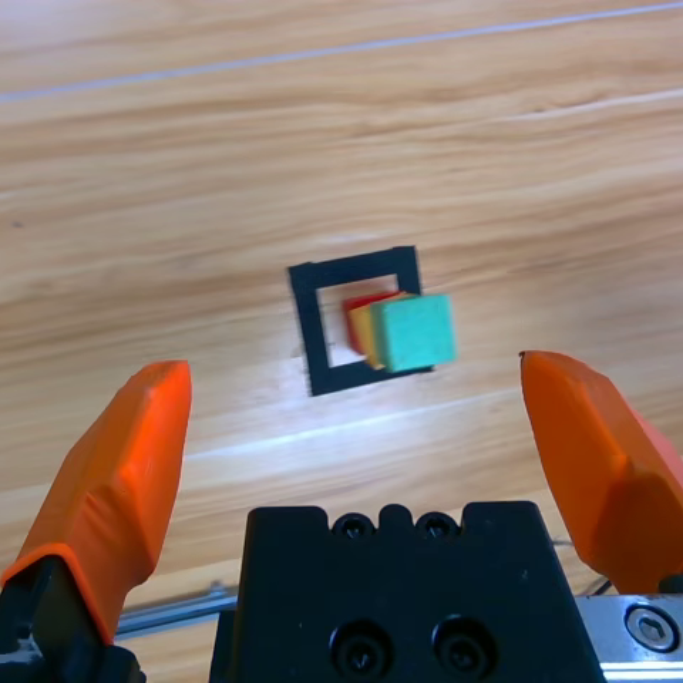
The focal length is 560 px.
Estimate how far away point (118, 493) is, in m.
0.09
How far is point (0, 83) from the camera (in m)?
0.39
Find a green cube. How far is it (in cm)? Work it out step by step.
Pixel: (414, 327)
Edges: (408, 298), (420, 367)
Span in the image = sqrt((420 - 408)**2 + (367 - 298)**2) = 70 px
Actual span ~ 4.0 cm
Depth = focal length * actual span / span in the image = 560 * 4.0 / 70 = 32.0 cm
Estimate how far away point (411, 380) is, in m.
0.45
